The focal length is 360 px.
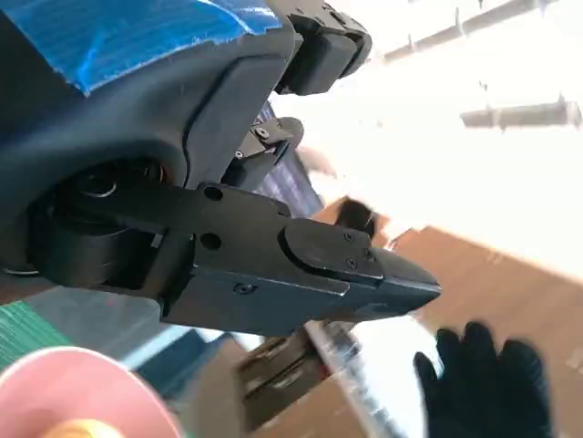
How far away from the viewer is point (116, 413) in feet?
0.915

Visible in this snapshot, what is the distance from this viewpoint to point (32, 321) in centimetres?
35.9

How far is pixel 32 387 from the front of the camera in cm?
21.2

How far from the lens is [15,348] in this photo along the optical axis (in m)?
0.316

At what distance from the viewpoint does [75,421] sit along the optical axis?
0.258m
